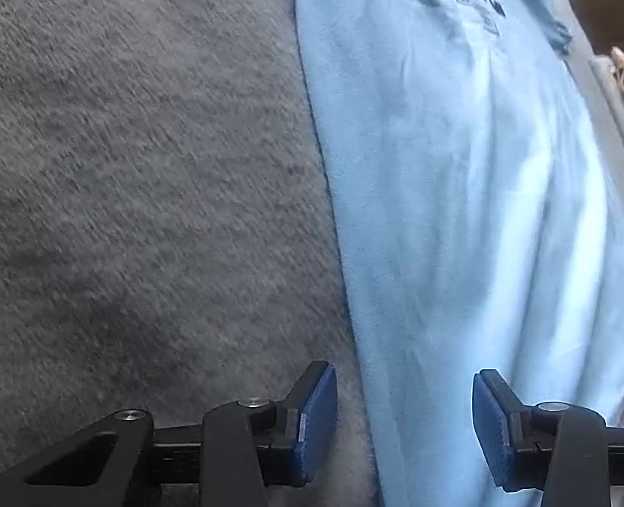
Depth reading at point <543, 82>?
around 0.421 metres

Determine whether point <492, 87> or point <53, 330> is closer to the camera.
point <53, 330>

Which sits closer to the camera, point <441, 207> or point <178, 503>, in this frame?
point <178, 503>

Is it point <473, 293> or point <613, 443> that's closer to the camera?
point <613, 443>

